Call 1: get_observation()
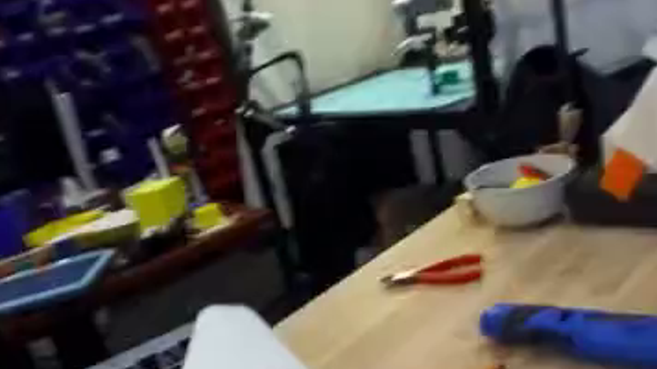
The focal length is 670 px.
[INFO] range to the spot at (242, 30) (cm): 328.7
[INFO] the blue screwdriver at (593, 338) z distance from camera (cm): 56.0
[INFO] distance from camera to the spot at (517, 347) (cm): 63.5
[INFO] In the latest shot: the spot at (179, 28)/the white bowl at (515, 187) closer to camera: white bowl at (515, 187)
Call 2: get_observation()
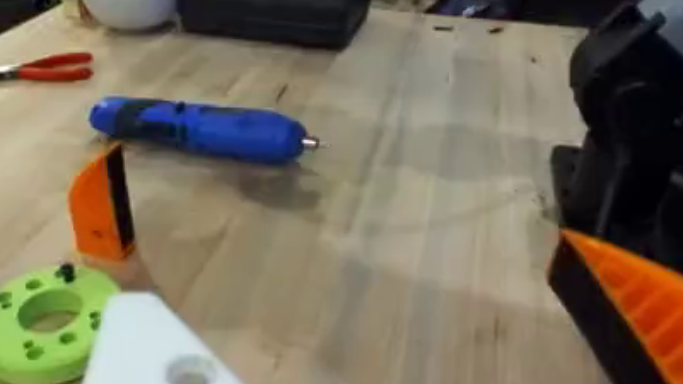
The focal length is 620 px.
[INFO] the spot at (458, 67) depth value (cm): 77.3
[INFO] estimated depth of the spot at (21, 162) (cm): 53.5
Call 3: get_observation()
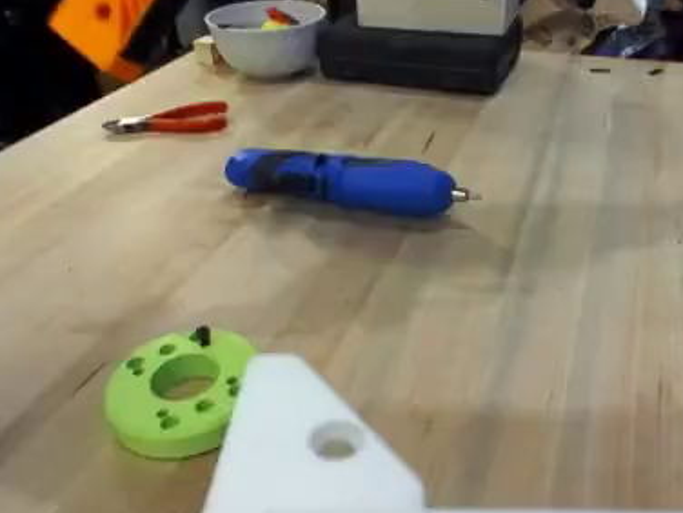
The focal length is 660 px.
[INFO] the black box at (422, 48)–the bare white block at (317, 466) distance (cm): 72.6
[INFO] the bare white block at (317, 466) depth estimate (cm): 11.7
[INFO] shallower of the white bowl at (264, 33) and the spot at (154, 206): spot at (154, 206)
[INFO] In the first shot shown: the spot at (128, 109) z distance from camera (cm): 389.3
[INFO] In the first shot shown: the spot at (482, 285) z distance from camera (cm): 79.2
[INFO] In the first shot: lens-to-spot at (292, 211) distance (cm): 319.9
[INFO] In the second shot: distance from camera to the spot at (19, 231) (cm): 45.0
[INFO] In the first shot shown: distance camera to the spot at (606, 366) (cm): 56.9
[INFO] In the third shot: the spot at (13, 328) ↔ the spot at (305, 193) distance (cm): 24.1
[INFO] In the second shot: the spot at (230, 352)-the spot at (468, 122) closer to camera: spot at (230, 352)
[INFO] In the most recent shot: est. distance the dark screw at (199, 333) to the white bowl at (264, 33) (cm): 50.9
